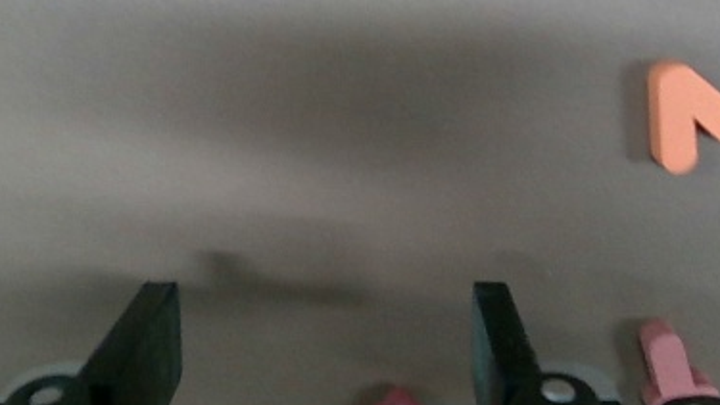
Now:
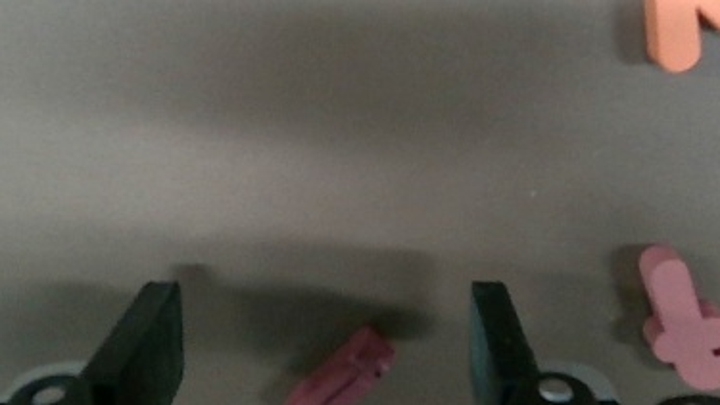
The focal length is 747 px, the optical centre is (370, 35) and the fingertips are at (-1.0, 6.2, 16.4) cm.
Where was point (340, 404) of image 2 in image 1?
out of view
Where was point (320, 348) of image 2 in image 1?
out of view
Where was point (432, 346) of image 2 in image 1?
out of view
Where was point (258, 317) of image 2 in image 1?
[295, 373]
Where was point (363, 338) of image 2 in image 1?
[395, 399]
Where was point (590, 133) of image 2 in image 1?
[598, 217]
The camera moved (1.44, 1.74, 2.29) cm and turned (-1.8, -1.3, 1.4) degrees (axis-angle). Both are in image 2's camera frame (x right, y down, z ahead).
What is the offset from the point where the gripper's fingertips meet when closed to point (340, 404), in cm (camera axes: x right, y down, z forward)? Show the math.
Match in image 1: out of view, so can't triangulate
Depth by eye ≈ 16.0 cm
Right of the camera = (x - centre x) · depth / focal length = (340 - 370) · 16.0 / 747 = -0.6 cm
Down from the camera = (y - centre y) · depth / focal length = (404 - 35) · 16.0 / 747 = 7.9 cm
From the fingertips = (right, down, depth) - fingertips = (-0.6, 7.9, 16.0) - (-1.0, 6.2, 16.4) = (0.4, 1.7, -0.4) cm
Between the fingers? maybe
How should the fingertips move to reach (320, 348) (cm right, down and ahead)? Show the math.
Match in image 1: out of view, so can't triangulate
Depth by eye ≈ 16.6 cm
Right of the camera = (x - centre x) · depth / focal length = (320 - 370) · 16.6 / 747 = -1.1 cm
Down from the camera = (y - centre y) · depth / focal length = (348 - 35) · 16.6 / 747 = 7.0 cm
From the fingertips = (right, down, depth) - fingertips = (-1.1, 7.0, 16.6) - (-1.0, 6.2, 16.4) = (-0.1, 0.8, 0.2) cm
Between the fingers? yes
